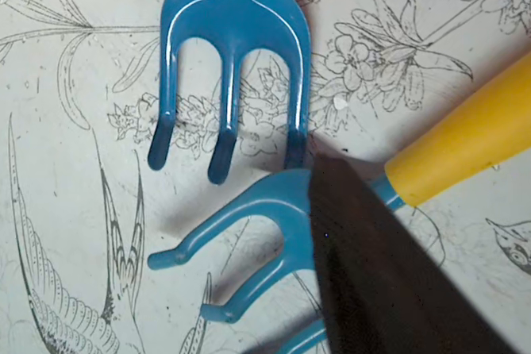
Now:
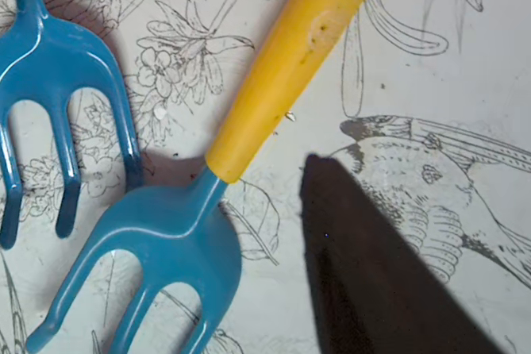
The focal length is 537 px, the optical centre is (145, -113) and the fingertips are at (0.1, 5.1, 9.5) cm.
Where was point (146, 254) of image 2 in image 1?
[291, 232]
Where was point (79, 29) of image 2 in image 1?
out of view
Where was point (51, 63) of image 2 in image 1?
[237, 13]
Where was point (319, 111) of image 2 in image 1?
out of view
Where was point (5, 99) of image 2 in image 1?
[182, 31]
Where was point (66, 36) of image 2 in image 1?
out of view
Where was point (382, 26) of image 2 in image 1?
out of view
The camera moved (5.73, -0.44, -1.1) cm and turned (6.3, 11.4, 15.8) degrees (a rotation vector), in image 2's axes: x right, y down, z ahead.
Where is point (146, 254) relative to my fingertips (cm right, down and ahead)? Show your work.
In image 1: (291, 232)
Lens distortion: small
Corrected for the turn = (291, 232) rotated by (-6.3, -11.4, -15.8) degrees = (286, 259)
Disparity in x = 286 - 146 = 140 px
Pixels from centre = 286 - 145 = 141 px
Depth = (focal length · move right - pixels from centre · move ahead) / disparity = (537 · 5.73 - 141 · (-1.1)) / 140 = (3077.01 - (-155.1)) / 140 = 3232.11 / 140 = 23.1 cm
Right of the camera ≈ 0.1 cm
Down from the camera ≈ 14.8 cm
Offset = (right, down, depth) - fingertips = (0.1, 14.8, 23.1) - (0.1, 5.1, 9.5) = (0.0, 9.7, 13.6) cm
Between the fingers? no
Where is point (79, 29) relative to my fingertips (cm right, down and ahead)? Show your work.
In image 1: out of view, so can't triangulate
Depth by eye ≈ 25.3 cm
Right of the camera ≈ -3.1 cm
Down from the camera ≈ 6.3 cm
Offset = (right, down, depth) - fingertips = (-3.1, 6.3, 25.3) - (0.1, 5.1, 9.5) = (-3.2, 1.2, 15.8) cm
Between the fingers? no
